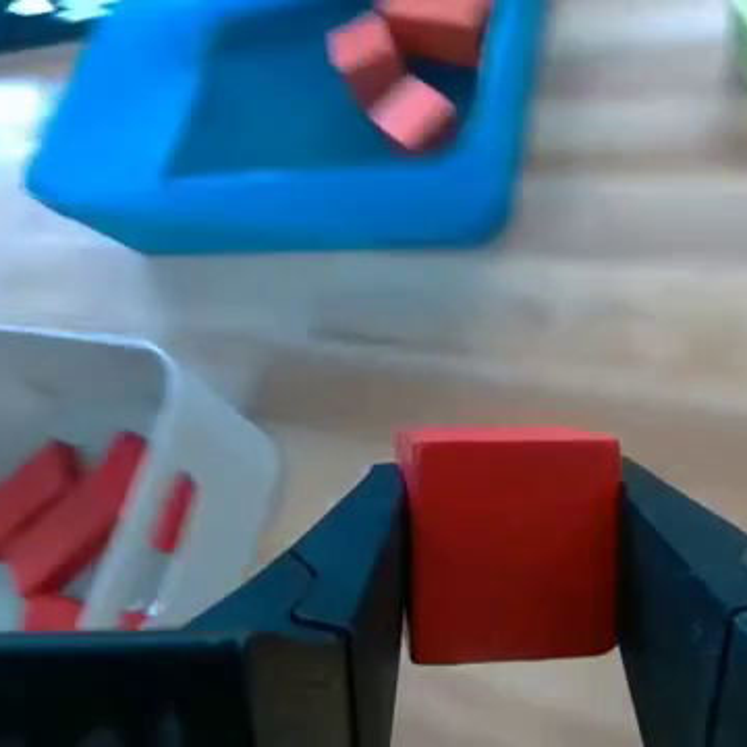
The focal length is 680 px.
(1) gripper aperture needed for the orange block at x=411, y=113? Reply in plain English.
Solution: I'd put it at 36 millimetres.
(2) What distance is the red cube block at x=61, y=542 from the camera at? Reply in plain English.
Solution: About 310 millimetres.
